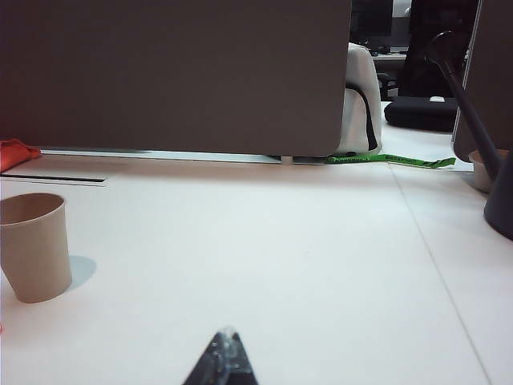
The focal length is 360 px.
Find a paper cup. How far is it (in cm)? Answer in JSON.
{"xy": [34, 257], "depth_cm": 34.4}
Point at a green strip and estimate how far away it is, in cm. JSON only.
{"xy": [383, 156], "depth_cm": 73.4}
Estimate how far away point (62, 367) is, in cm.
29.4
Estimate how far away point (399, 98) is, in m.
1.20
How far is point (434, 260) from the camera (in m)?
0.42
